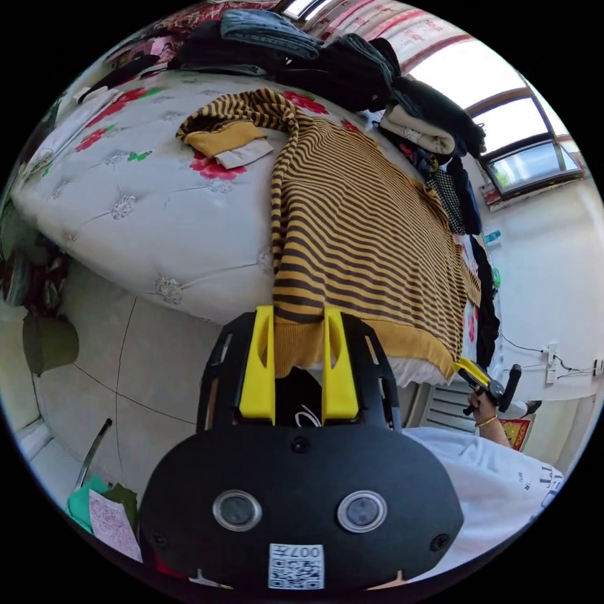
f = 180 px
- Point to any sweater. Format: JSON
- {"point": [358, 240]}
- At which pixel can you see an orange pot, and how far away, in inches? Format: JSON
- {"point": null, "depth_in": null}
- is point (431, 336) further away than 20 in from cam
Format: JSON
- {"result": false}
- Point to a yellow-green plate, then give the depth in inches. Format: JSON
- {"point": null, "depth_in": null}
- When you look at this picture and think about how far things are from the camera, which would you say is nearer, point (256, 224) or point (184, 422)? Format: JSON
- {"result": "point (256, 224)"}
